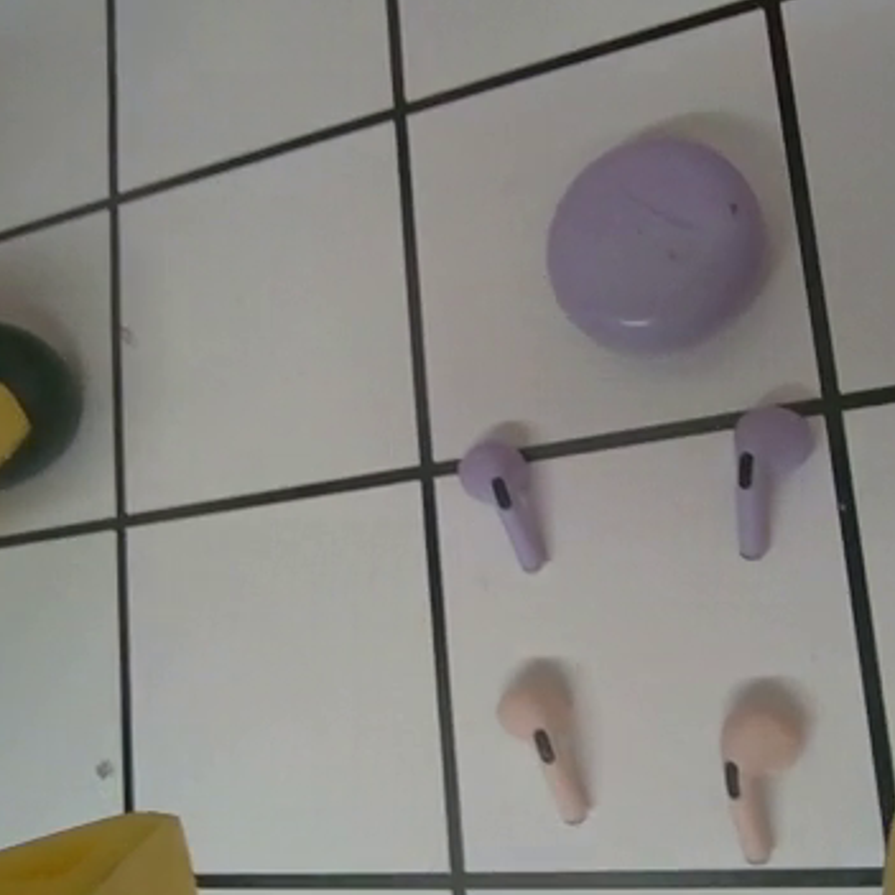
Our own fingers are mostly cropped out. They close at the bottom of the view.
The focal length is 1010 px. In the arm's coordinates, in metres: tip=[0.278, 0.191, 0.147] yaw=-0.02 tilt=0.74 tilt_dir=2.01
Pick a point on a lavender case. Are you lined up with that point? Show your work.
Lavender case: pixel (656, 246)
Going straight down, the gripper lands at: (770, 751)
Gap right in the image ≈ -0.014 m
Gap up in the image ≈ 0.109 m
Image right, in the arm's axes = (cos(yaw), sin(yaw)) = (cos(-0.02), sin(-0.02)) = (1.000, -0.020)
Image up, in the arm's axes = (-sin(yaw), cos(yaw)) = (0.020, 1.000)
Move = gap right * image right + gap up * image up = -0.014 * (1.000, -0.020) + 0.109 * (0.020, 1.000) = (-0.012, 0.109) m
Goal = tip + move = (0.278, 0.191) + (-0.012, 0.109) = (0.266, 0.300) m
Distance to move = sqrt((-0.012)^2 + 0.109^2) = 0.110 m
Lined up (within 0.02 m)? 0.110 >= 0.02, so no
